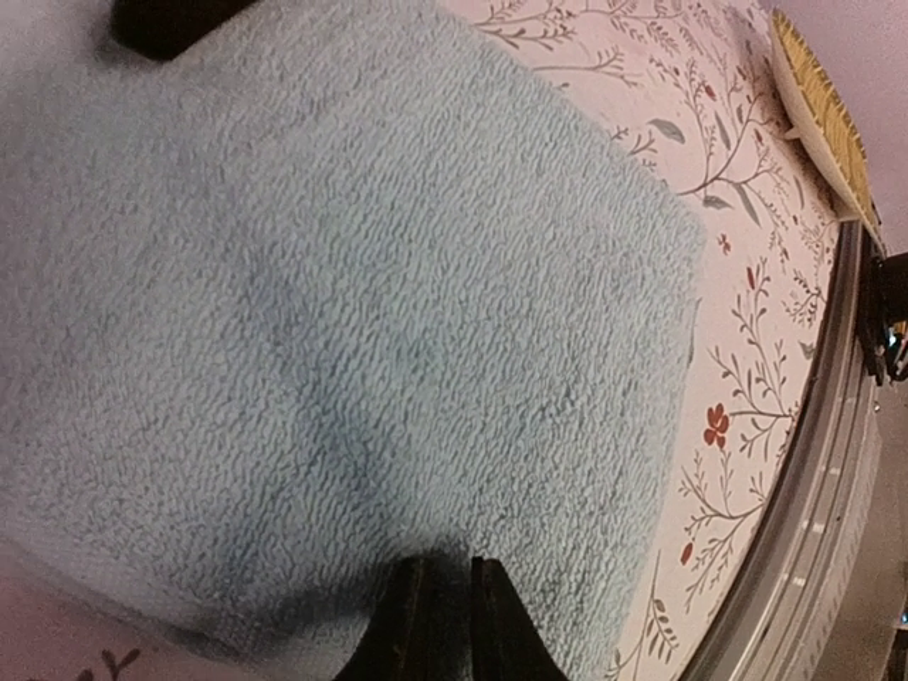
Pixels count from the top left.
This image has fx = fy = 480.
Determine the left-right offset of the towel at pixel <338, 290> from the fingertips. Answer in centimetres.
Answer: Best guess: 2.2cm to the left.
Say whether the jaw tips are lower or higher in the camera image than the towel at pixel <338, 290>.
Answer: The jaw tips are lower in the camera image.
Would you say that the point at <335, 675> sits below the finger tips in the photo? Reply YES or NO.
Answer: YES.
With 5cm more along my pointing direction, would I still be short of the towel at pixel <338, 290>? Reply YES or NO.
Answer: NO
